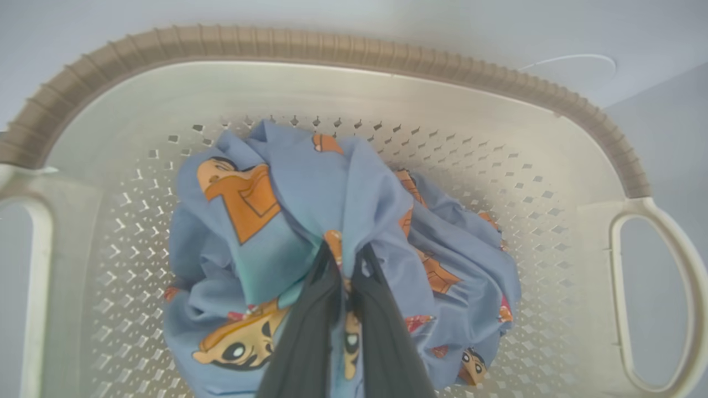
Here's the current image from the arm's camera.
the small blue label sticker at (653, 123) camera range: Can't see any small blue label sticker
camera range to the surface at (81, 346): 0.106 meters
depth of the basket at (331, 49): 0.110 meters
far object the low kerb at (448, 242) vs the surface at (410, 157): Low kerb not visible
